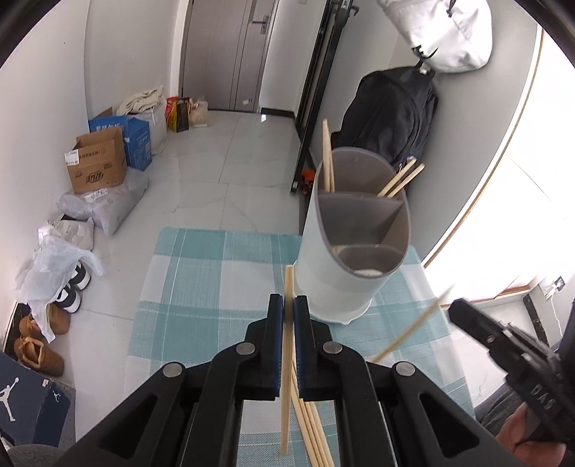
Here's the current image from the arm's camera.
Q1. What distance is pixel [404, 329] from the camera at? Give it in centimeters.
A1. 28.3cm

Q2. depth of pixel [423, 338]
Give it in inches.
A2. 10.7in

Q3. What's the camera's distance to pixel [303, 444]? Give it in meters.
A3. 0.160m

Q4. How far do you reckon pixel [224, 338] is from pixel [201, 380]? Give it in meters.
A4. 0.186m

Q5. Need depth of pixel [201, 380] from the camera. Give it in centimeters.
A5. 6.5cm

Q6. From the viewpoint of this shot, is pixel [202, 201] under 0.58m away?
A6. No

